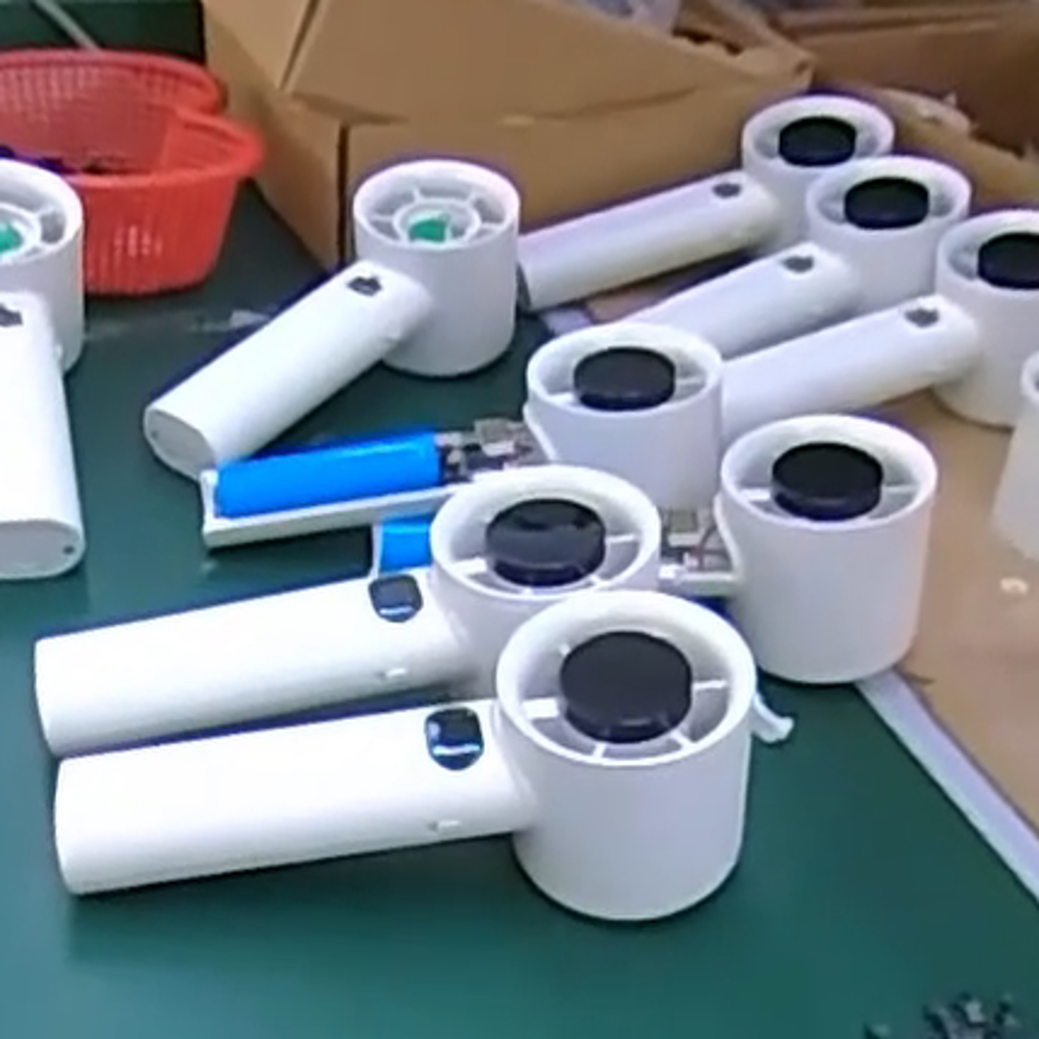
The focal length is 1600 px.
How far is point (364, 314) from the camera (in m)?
0.551
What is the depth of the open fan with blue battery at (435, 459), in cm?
48.5
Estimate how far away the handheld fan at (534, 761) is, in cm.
37.4
